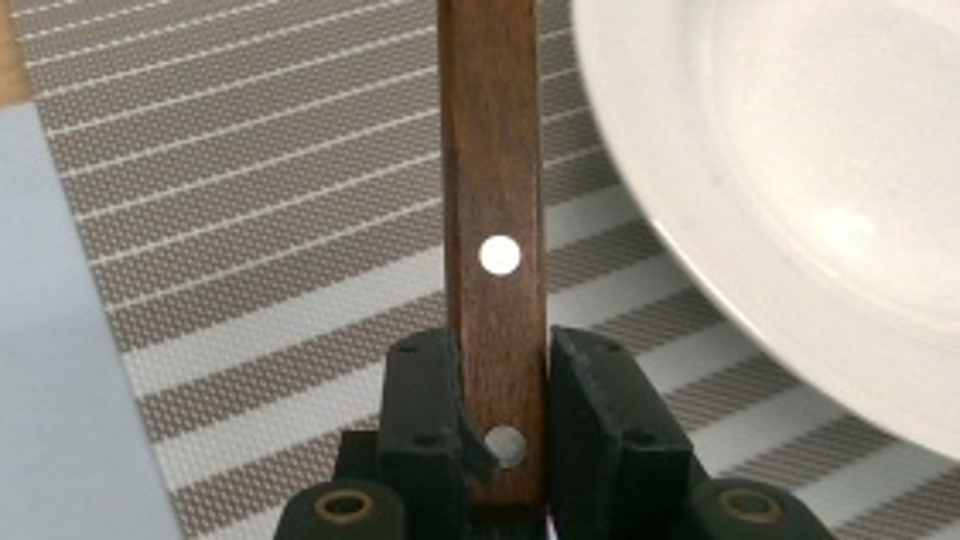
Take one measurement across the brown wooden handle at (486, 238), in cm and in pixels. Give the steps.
True span ≈ 1.2 cm
Opposite edges: (445, 240), (540, 237)
Span in the image = √((540 − 445)² + (240 − 237)²) = 95 px
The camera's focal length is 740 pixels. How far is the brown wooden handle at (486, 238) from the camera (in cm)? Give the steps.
Distance = focal length × true span / span in the image = 740 × 1.2 / 95 = 9.3 cm
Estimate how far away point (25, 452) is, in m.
0.161
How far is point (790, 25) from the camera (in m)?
0.211
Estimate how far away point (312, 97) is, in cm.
19.6
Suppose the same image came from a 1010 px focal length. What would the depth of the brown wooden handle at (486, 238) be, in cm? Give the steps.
Distance = focal length × true span / span in the image = 1010 × 1.2 / 95 = 12.8 cm
